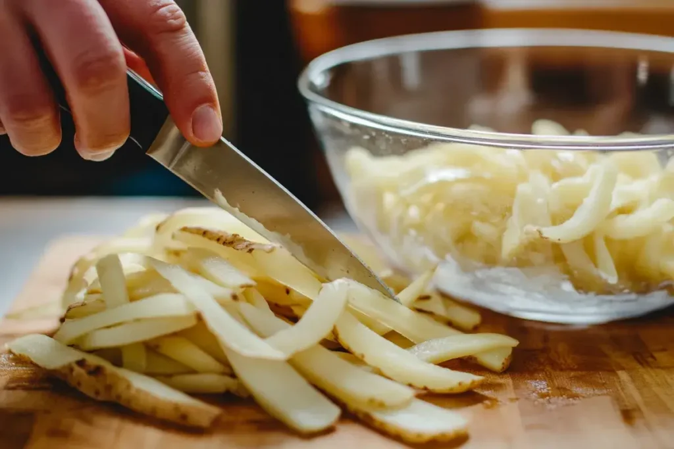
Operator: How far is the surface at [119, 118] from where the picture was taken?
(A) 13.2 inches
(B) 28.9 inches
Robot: A
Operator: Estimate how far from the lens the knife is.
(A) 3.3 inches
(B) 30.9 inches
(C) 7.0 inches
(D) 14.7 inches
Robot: D
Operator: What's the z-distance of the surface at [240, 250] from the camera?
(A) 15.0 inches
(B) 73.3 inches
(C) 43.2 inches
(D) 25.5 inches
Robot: A
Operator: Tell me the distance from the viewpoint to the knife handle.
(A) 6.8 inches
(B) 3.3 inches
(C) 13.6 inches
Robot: C
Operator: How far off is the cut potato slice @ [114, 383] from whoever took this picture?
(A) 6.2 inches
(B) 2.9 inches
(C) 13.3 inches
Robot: C
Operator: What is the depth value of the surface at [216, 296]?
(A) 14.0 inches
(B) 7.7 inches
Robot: A
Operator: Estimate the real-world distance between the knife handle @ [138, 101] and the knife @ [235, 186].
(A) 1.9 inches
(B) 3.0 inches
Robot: A
